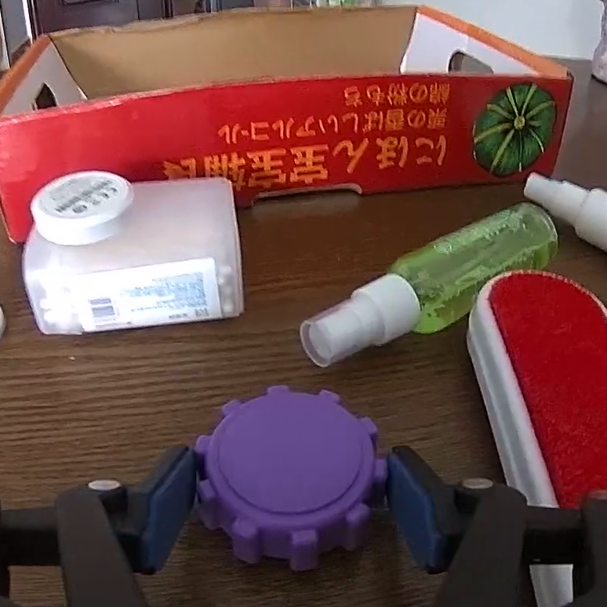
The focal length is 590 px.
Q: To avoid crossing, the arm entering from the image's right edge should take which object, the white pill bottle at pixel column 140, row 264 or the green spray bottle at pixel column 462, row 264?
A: the green spray bottle
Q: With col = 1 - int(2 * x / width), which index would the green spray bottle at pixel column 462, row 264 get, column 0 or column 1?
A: column 0
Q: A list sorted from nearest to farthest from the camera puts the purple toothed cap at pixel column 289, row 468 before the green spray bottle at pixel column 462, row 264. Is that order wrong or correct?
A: correct
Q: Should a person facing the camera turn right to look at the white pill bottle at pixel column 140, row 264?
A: yes
